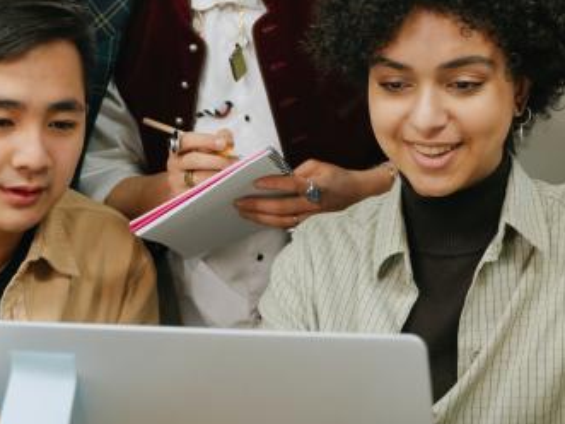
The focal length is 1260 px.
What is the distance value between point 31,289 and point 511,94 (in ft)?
2.19

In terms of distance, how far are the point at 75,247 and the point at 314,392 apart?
94 cm

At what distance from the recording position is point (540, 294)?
4.51ft

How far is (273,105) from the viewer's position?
73.8 inches

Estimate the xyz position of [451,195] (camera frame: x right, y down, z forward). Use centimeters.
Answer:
(20, -2, 146)

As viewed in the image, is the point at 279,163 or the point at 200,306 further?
the point at 200,306

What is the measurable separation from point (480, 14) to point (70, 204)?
25.6 inches

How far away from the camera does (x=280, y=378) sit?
0.82 m

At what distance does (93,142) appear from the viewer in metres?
1.96

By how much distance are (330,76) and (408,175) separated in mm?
429

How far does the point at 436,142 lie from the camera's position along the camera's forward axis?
142cm

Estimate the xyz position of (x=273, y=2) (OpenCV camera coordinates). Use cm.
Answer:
(-1, -31, 188)

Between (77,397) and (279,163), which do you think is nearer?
(77,397)

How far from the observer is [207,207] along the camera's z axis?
1.59 metres

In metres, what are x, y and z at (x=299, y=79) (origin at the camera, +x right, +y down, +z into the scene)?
(0.03, -0.20, 1.87)

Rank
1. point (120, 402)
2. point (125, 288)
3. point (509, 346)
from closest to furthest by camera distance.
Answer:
point (120, 402), point (509, 346), point (125, 288)

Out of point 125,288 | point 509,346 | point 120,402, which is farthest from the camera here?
point 125,288

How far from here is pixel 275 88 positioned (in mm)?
1872

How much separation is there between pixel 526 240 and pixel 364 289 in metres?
0.19

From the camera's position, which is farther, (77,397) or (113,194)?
(113,194)

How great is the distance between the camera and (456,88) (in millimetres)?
1439

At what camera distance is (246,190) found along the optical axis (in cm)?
162

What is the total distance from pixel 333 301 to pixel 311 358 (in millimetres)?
635
